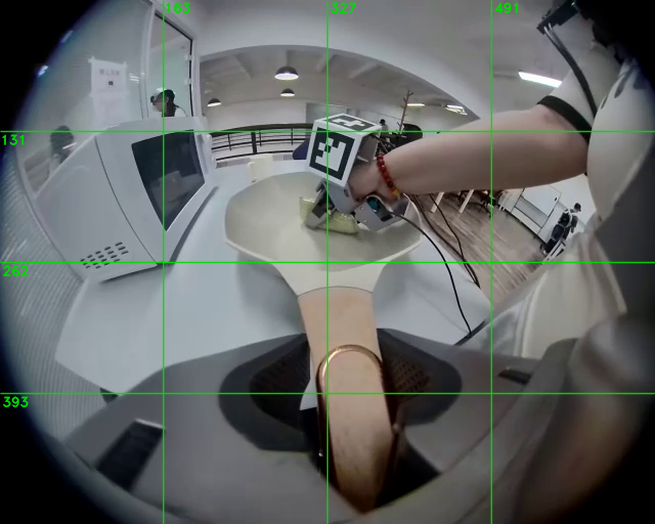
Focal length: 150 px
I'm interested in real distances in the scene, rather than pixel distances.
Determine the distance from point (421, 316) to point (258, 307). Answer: 22.4 cm
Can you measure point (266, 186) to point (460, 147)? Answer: 31.9 cm
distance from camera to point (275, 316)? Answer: 17.9 cm
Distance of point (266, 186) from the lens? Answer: 27.8 cm
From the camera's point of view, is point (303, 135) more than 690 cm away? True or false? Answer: false
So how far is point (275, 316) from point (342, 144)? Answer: 21.8 cm
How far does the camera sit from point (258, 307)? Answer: 18.4 cm
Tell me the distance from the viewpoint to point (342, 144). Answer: 14.9 cm
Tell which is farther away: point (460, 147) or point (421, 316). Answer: point (421, 316)
